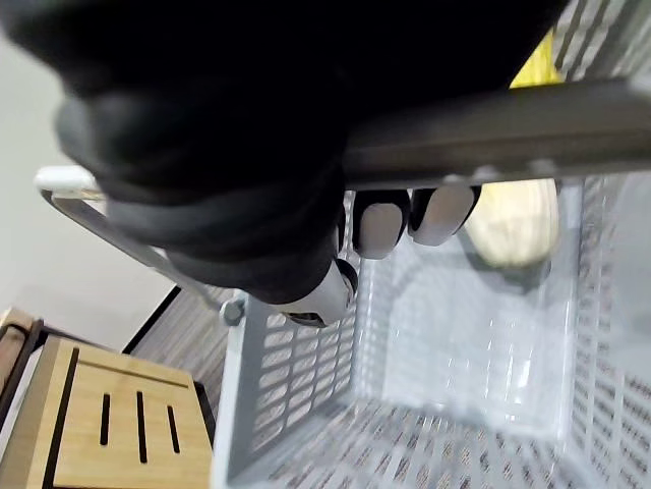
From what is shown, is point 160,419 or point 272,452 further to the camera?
point 160,419

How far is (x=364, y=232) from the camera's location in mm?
95

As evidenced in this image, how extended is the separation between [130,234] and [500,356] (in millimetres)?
312

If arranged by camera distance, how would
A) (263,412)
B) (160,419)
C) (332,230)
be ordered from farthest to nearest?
(160,419) → (263,412) → (332,230)

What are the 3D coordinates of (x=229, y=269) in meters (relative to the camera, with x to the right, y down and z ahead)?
(-0.020, 0.003, 0.069)

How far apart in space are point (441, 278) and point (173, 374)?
990 mm

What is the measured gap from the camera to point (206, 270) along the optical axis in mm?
70

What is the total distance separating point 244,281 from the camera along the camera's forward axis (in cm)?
7.4

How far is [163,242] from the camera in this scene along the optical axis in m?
0.061

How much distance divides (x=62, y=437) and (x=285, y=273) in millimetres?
829

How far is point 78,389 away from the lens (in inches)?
29.75

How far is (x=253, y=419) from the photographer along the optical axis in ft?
0.651

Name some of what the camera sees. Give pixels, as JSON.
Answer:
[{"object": "yellow vegetable", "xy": [513, 224]}]

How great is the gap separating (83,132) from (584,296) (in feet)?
1.023

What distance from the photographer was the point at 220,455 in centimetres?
18.6

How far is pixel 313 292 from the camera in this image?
92 millimetres

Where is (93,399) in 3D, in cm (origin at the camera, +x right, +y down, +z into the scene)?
(-55.2, 35.2, 75.3)

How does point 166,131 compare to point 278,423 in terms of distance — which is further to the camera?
point 278,423
